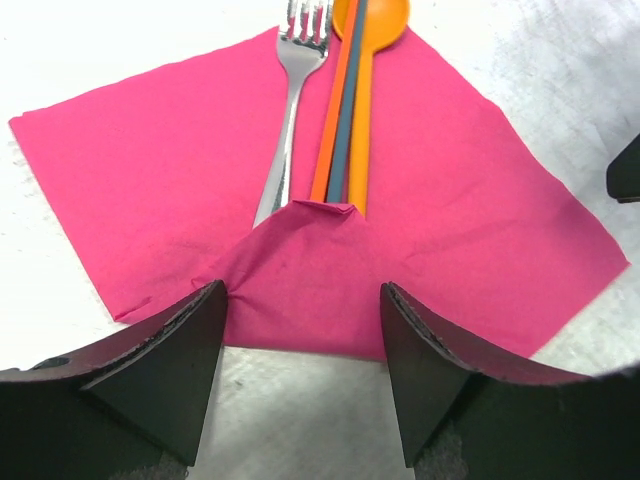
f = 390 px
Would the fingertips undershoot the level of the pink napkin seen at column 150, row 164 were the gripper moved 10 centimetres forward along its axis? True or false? False.
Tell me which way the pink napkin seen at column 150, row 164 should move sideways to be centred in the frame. Right.
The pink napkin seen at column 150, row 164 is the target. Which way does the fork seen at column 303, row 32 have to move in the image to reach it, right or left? Left.
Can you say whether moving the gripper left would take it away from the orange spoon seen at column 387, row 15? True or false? True.
